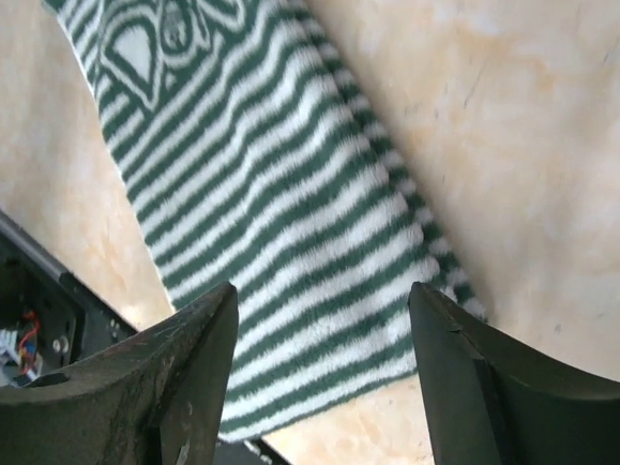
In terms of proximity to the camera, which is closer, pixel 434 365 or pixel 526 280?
pixel 434 365

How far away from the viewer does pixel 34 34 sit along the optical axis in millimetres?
411

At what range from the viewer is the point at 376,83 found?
0.227 meters

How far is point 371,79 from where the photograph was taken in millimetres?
229

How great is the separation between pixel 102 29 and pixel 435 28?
22.7cm

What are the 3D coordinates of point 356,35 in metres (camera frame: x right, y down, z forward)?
(0.023, -0.099, 0.231)

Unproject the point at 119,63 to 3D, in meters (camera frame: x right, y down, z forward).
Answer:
(-0.124, -0.110, 0.307)

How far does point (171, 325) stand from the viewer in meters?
0.106

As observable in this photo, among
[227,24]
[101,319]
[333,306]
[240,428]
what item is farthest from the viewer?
[101,319]

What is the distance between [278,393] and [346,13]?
205 mm

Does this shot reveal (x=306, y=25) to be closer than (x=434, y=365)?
No

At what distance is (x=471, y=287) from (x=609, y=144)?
0.081 metres

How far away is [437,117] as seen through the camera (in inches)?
8.27

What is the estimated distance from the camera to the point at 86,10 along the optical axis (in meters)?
0.324

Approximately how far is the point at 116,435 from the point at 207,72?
0.234 meters

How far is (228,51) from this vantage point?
25.2 cm

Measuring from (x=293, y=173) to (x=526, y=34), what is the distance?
121mm

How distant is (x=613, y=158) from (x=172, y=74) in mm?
238

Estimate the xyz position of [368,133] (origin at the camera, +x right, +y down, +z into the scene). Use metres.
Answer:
(0.028, -0.047, 0.219)

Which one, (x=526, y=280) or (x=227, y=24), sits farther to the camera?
(x=227, y=24)

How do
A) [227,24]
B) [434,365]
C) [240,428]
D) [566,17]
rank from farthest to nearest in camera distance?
[240,428]
[227,24]
[566,17]
[434,365]

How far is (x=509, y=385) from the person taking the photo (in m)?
0.068

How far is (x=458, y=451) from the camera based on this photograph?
0.306ft
